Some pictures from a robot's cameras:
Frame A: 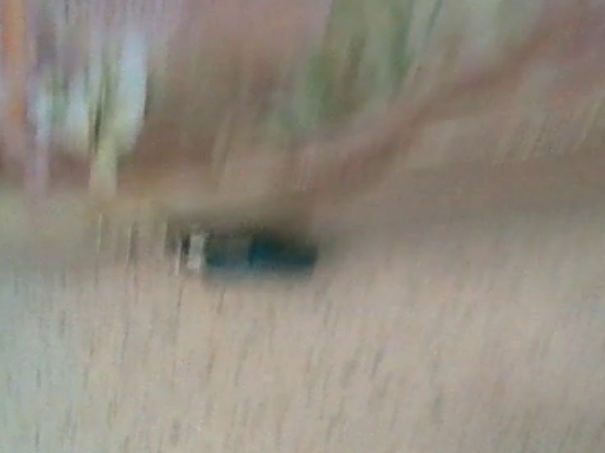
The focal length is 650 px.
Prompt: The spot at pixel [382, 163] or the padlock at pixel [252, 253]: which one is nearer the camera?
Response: Out of the spot at pixel [382, 163] and the padlock at pixel [252, 253], closest to the camera is the spot at pixel [382, 163].

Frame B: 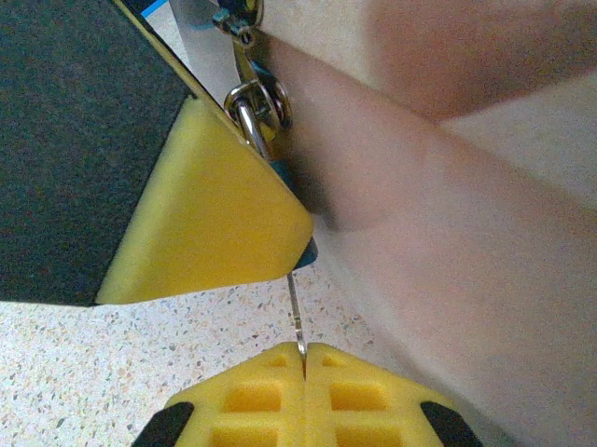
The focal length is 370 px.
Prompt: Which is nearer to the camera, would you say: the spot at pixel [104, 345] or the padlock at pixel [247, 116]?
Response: Measured from the camera, the closer of the spot at pixel [104, 345] and the padlock at pixel [247, 116] is the padlock at pixel [247, 116].

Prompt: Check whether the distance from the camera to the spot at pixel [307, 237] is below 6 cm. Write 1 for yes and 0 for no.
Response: 0

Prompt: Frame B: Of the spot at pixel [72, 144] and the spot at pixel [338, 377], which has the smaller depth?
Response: Out of the spot at pixel [72, 144] and the spot at pixel [338, 377], closest to the camera is the spot at pixel [72, 144].

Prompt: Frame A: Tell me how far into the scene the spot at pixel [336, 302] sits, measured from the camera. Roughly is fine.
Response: The spot at pixel [336, 302] sits 21 cm from the camera.

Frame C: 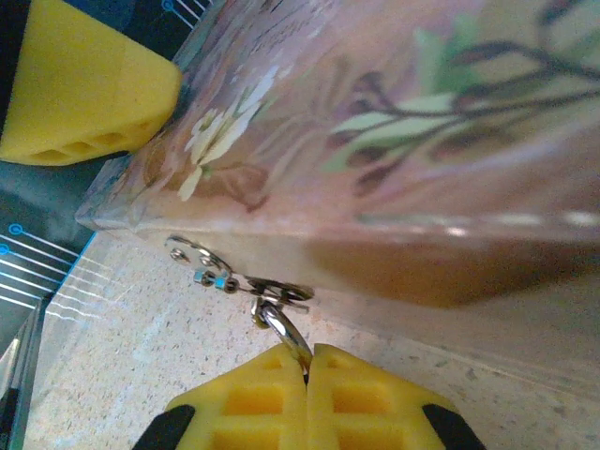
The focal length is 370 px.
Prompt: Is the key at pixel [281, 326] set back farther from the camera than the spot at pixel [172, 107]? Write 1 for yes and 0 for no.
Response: 0

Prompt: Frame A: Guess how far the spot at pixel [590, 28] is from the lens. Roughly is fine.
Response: The spot at pixel [590, 28] appears at a camera distance of 11 cm.

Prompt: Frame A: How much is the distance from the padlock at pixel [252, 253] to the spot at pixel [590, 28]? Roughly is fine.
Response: Going straight from the padlock at pixel [252, 253] to the spot at pixel [590, 28] covers 12 cm.

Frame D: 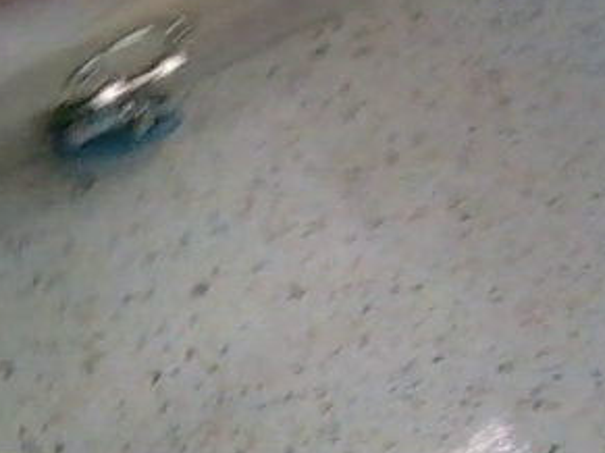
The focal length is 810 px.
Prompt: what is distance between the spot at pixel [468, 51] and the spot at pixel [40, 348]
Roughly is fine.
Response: A straight line from the spot at pixel [468, 51] to the spot at pixel [40, 348] would be 14 cm long.

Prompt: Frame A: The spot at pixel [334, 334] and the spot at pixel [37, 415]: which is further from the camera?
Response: Between the spot at pixel [334, 334] and the spot at pixel [37, 415], the object deeper in the scene is the spot at pixel [37, 415].

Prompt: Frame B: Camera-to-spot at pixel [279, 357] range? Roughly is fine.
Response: The distance between the lens and the spot at pixel [279, 357] is 8 cm.

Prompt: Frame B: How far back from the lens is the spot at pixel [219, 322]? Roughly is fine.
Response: The spot at pixel [219, 322] has a depth from the camera of 19 cm.

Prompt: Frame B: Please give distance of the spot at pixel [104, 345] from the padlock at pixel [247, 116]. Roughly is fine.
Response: The segment joining the spot at pixel [104, 345] and the padlock at pixel [247, 116] has a length of 18 cm.

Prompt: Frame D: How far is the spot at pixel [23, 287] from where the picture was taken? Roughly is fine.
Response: The spot at pixel [23, 287] has a depth from the camera of 19 cm.

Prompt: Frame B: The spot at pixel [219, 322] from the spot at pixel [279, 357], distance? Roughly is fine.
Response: Measured in 3D, the distance from the spot at pixel [219, 322] to the spot at pixel [279, 357] is 11 cm.

